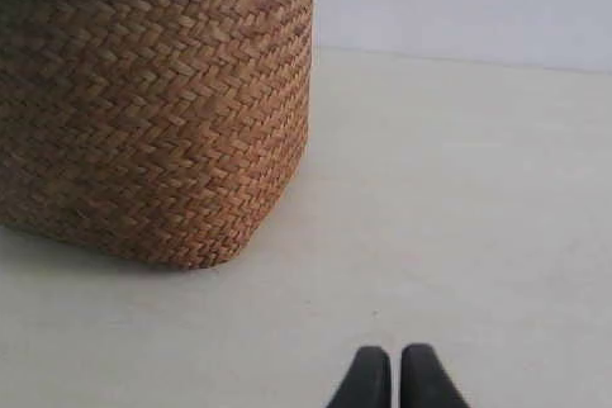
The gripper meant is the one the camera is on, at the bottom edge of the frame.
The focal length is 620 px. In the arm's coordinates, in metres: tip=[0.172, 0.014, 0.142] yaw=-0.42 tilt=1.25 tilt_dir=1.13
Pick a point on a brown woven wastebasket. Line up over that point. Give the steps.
Brown woven wastebasket: at (148, 109)
Spot straight below the gripper: below the picture
Offset right in the picture ≈ -0.112 m
Offset up in the picture ≈ 0.189 m
Picture right, in the arm's axes = (cos(yaw), sin(yaw)) = (cos(-0.42), sin(-0.42)) = (0.913, -0.408)
Picture up, in the arm's axes = (-sin(yaw), cos(yaw)) = (0.408, 0.913)
Move = offset right * picture right + offset up * picture up = -0.112 * (0.913, -0.408) + 0.189 * (0.408, 0.913) = (-0.025, 0.218) m
Target = tip + move = (0.172, 0.014) + (-0.025, 0.218) = (0.147, 0.232) m
Length of the move = sqrt((-0.025)^2 + 0.218^2) = 0.219 m
Already lined up (within 0.02 m)? 0.219 >= 0.02, so no
